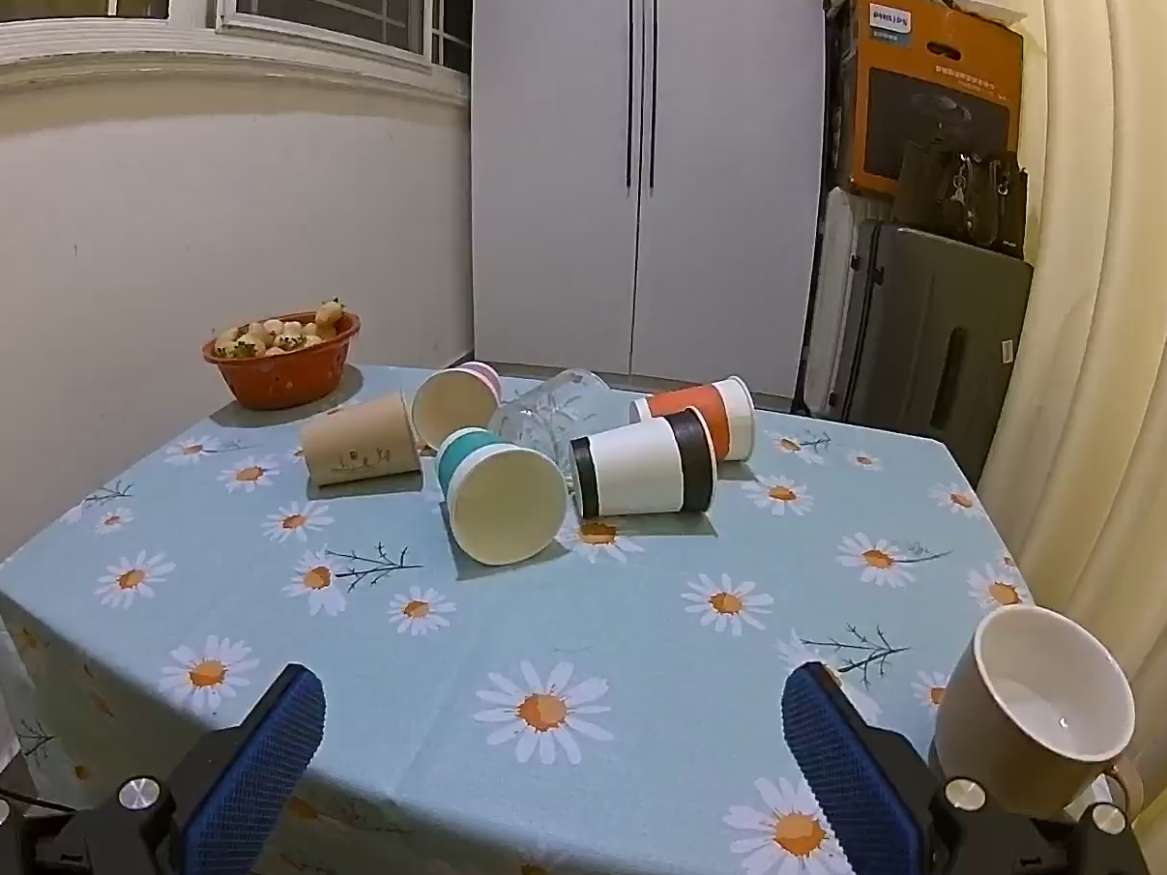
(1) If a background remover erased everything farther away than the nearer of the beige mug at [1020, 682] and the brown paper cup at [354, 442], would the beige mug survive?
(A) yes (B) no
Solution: A
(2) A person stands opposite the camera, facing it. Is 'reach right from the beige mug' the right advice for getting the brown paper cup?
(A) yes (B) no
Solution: A
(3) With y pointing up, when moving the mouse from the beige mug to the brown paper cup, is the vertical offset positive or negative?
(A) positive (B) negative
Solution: A
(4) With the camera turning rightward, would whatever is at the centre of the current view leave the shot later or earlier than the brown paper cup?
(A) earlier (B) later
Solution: B
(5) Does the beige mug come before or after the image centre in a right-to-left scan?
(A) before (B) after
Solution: A
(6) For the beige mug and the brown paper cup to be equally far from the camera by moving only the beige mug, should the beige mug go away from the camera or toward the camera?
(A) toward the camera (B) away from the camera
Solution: B
